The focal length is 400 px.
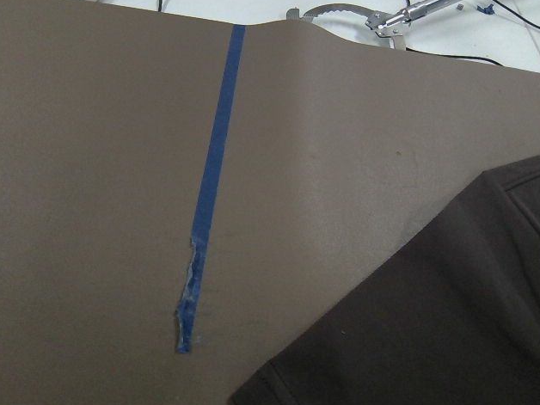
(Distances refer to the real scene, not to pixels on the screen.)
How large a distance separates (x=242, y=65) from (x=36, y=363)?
0.750 ft

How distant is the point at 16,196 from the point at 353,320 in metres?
0.192

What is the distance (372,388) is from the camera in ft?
0.612

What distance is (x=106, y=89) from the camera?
0.884ft

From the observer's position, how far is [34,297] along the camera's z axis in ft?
0.623

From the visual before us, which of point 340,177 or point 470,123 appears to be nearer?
point 340,177

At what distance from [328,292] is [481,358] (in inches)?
3.25

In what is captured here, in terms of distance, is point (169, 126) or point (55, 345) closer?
point (55, 345)

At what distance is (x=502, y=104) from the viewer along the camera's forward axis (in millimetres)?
314

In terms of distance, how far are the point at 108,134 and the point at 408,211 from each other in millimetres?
191

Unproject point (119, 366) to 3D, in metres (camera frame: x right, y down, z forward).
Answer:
(-0.067, 0.073, 0.178)

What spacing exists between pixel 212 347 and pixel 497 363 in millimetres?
143

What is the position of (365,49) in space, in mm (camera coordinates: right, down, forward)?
(78, -126, 330)

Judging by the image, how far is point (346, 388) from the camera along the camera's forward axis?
18.5 cm

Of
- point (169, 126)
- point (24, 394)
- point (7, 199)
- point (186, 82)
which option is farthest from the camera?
point (186, 82)

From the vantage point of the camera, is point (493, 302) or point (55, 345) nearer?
point (55, 345)

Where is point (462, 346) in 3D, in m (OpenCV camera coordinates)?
(0.098, 0.074, 0.203)

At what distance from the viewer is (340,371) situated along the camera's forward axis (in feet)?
0.619

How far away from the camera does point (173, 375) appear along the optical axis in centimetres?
17.9

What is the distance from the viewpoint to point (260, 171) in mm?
248

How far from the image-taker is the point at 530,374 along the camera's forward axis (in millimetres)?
199

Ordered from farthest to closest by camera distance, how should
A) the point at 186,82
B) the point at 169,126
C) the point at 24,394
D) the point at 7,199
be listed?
1. the point at 186,82
2. the point at 169,126
3. the point at 7,199
4. the point at 24,394

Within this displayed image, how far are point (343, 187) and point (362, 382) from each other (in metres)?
0.112
